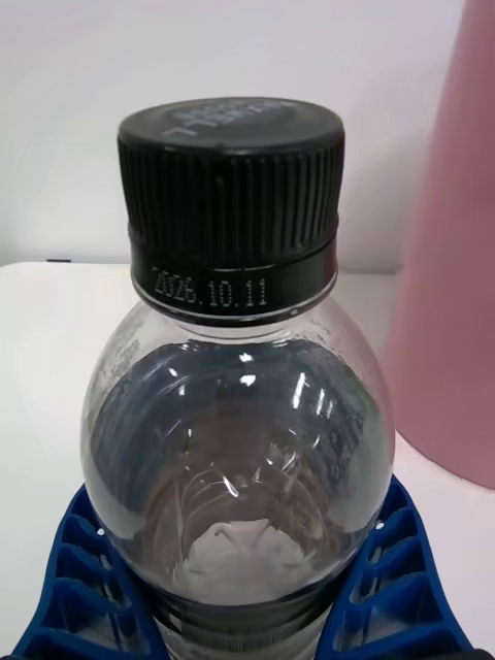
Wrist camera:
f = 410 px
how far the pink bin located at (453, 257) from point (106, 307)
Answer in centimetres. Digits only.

29.1

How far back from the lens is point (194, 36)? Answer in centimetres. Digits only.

30.4

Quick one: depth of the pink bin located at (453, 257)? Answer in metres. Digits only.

0.184

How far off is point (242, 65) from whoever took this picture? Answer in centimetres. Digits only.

31.2

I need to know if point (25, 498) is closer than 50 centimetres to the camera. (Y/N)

Y

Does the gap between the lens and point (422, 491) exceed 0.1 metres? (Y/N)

Y

